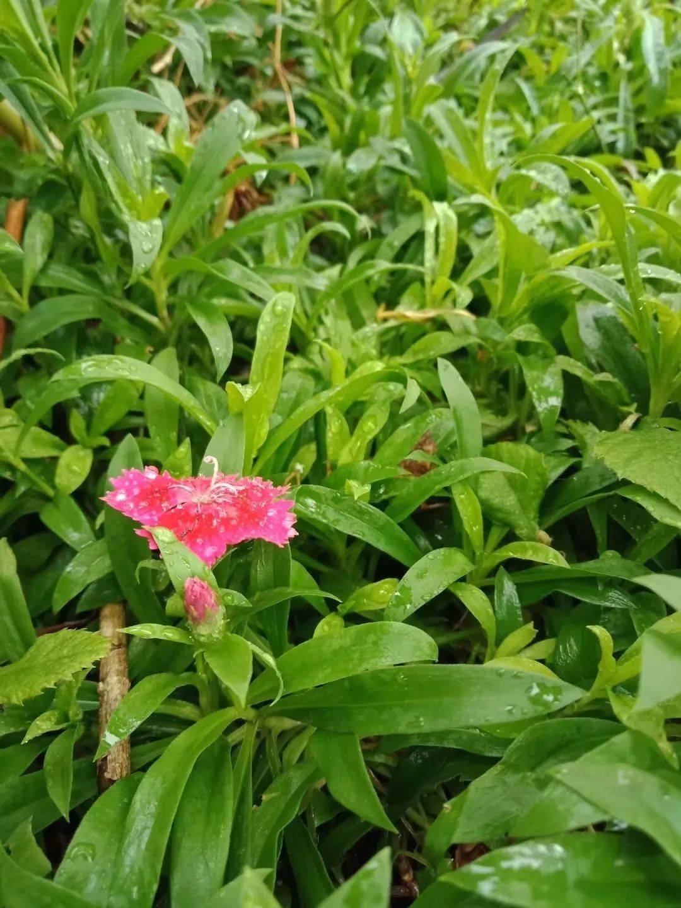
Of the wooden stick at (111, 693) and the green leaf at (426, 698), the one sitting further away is the wooden stick.
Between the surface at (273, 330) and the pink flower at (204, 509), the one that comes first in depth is the pink flower at (204, 509).
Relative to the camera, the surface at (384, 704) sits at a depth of 158 mm.
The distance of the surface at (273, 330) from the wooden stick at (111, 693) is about 89 mm.
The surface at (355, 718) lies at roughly 160 mm from the camera.
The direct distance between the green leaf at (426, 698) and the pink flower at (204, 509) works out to 56 mm.
